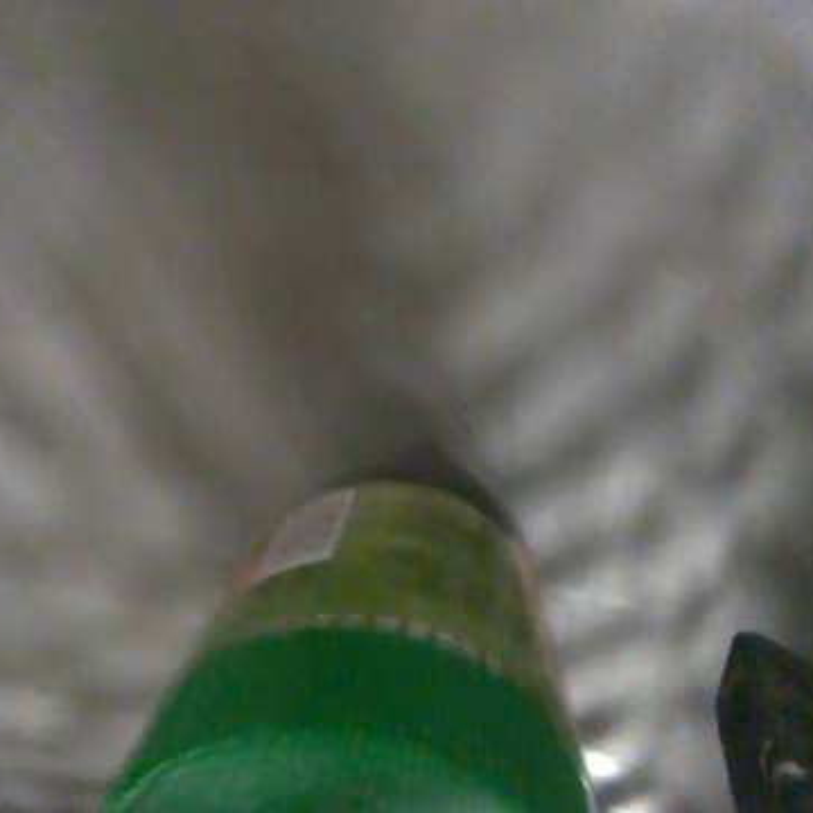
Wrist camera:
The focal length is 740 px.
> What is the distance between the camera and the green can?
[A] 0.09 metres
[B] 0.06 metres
A
